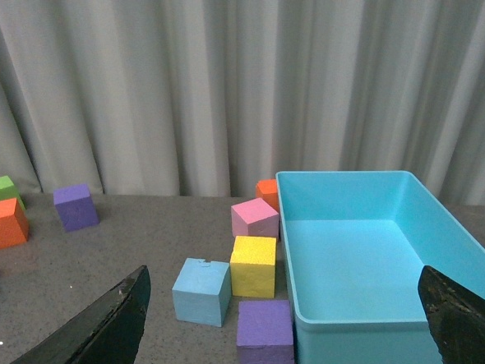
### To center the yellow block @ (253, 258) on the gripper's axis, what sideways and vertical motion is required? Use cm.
0.6 centimetres left; 21.8 centimetres down

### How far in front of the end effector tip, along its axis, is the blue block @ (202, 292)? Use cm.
about 21.4 centimetres

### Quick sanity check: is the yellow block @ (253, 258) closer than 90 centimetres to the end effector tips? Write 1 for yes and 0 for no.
1

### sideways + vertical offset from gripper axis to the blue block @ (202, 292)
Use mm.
68 millimetres left; 227 millimetres down

